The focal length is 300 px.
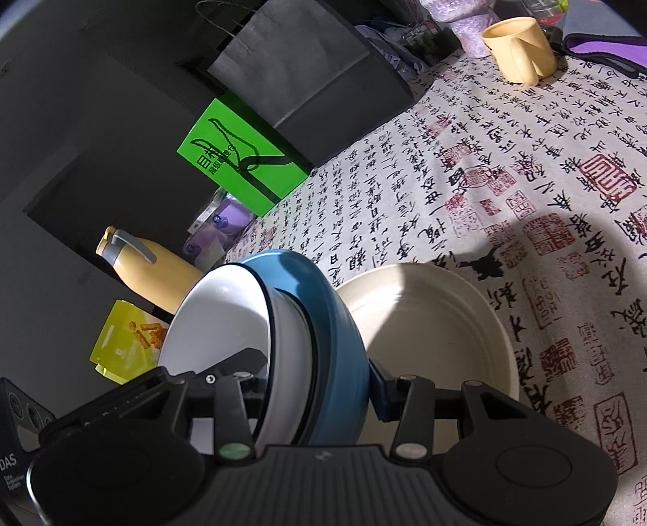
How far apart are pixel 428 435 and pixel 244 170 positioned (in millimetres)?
687

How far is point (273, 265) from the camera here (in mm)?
161

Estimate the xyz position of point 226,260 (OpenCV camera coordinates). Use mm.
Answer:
(-257, -84, 757)

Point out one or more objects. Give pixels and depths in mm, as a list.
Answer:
- cream dish (437, 324): 203 mm

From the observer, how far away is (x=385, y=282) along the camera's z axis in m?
0.243

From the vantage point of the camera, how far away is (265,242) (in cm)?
61.2

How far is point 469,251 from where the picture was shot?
0.766 ft

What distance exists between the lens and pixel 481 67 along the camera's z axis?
1.216 feet

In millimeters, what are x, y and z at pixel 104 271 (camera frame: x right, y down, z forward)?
(-2233, -216, 2463)

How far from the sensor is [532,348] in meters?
0.157

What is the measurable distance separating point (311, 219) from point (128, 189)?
327.7 centimetres

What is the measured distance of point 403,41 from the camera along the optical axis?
4.558 feet

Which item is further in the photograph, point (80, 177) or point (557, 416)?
point (80, 177)

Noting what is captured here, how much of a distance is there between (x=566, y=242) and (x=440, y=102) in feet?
1.213

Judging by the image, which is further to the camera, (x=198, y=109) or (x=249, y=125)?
(x=198, y=109)

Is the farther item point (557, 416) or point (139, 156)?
point (139, 156)

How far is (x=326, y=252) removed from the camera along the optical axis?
0.405m

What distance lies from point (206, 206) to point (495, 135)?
0.689 metres
